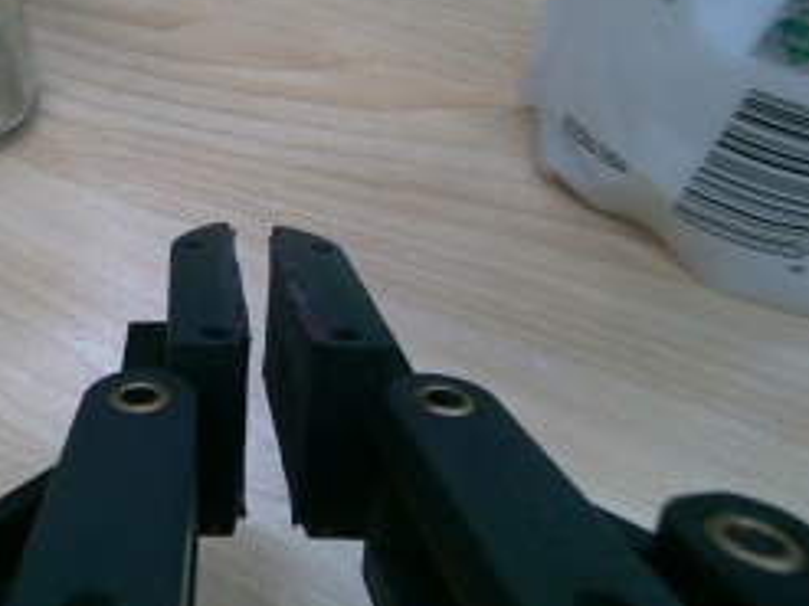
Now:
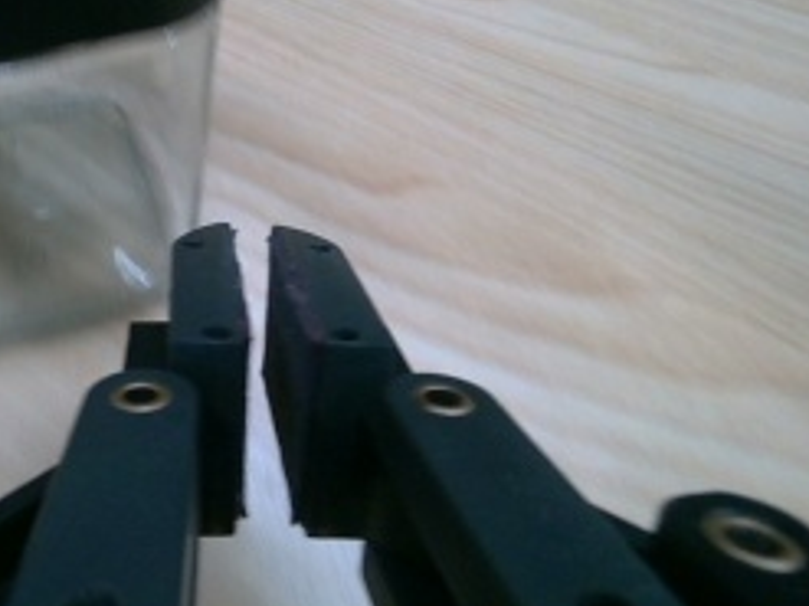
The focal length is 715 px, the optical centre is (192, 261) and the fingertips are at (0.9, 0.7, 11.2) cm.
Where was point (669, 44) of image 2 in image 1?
out of view
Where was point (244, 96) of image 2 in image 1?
out of view
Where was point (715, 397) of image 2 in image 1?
[398, 114]
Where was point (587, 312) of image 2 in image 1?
[311, 79]
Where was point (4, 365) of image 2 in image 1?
out of view
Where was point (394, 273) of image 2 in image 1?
[166, 72]
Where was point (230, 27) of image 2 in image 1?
out of view
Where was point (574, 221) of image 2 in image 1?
[314, 29]
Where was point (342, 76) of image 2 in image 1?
out of view
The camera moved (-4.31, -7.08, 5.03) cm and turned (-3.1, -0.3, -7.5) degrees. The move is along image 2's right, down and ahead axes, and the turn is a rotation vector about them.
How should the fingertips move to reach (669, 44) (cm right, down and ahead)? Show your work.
Match in image 1: out of view, so can't triangulate
Estimated depth ≈ 22.2 cm
Right of the camera ≈ 15.0 cm
Down from the camera ≈ -6.8 cm
Offset = (right, down, depth) - fingertips = (15.0, -6.8, 22.2) - (0.9, 0.7, 11.2) = (14.1, -7.5, 11.0) cm
Between the fingers? no
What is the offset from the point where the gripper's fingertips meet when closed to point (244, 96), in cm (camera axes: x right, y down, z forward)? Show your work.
Match in image 1: out of view, so can't triangulate
Estimated depth ≈ 19.5 cm
Right of the camera = (x - centre x) * depth / focal length = (244 - 192) * 19.5 / 715 = 1.4 cm
Down from the camera = (y - centre y) * depth / focal length = (96 - 261) * 19.5 / 715 = -4.5 cm
Offset = (right, down, depth) - fingertips = (1.4, -4.5, 19.5) - (0.9, 0.7, 11.2) = (0.5, -5.2, 8.3) cm
Between the fingers? no
